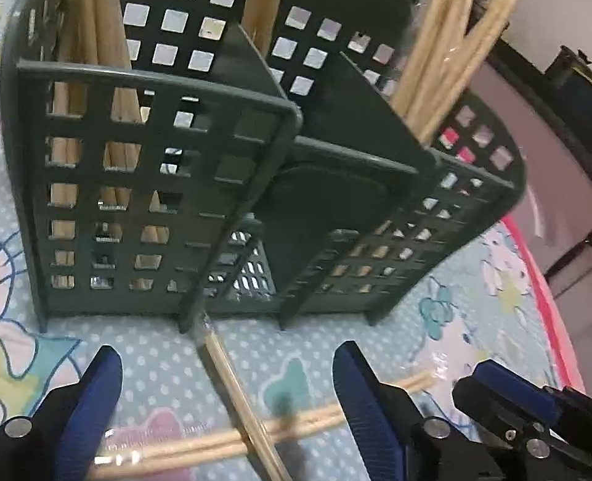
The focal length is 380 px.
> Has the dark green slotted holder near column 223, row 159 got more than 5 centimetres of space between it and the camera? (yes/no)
Yes
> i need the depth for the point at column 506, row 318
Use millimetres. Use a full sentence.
The z-distance from the camera to the point at column 506, row 318 is 286 millimetres.
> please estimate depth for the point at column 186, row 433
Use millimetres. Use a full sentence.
The distance from the camera to the point at column 186, row 433 is 122 millimetres.
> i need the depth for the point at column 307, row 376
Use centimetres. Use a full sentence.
The camera is separated from the point at column 307, row 376 by 16.4 centimetres.
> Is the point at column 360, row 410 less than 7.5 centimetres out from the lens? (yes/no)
No
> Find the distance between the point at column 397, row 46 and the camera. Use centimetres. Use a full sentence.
Along the camera's viewing axis, the point at column 397, row 46 is 15.3 centimetres out.
